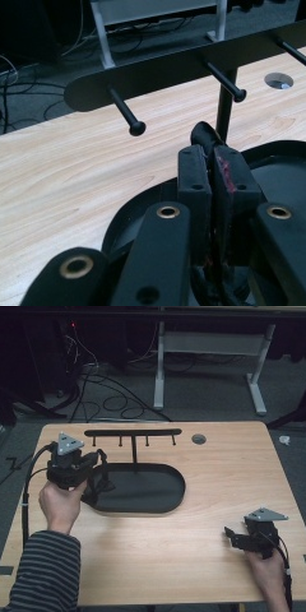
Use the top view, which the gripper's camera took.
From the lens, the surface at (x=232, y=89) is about 6 inches away.
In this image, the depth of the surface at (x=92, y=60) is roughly 70 inches.
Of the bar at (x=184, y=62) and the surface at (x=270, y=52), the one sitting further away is the surface at (x=270, y=52).
